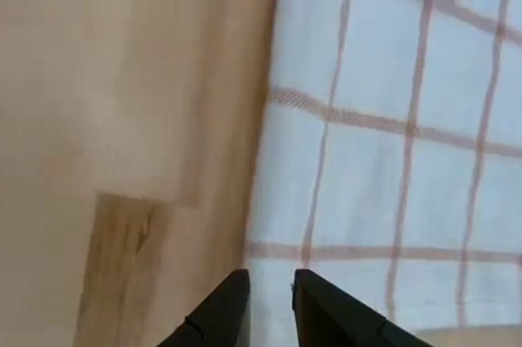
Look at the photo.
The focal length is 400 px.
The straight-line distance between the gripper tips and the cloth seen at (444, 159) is 16.7 cm.
